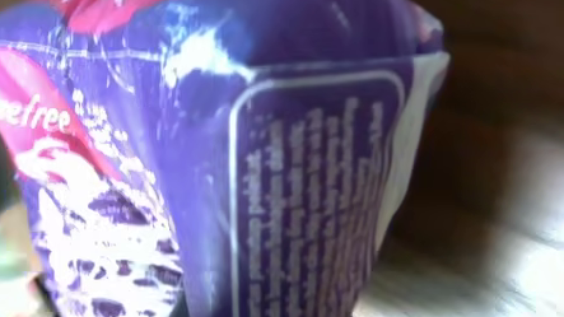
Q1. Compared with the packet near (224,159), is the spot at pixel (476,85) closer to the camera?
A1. no

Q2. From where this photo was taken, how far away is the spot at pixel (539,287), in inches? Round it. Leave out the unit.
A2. 4

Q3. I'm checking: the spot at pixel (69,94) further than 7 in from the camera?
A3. no

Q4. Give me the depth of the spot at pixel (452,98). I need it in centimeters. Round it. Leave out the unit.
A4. 9

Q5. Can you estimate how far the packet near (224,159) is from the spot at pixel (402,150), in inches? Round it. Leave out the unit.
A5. 1

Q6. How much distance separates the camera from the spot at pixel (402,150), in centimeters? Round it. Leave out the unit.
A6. 6

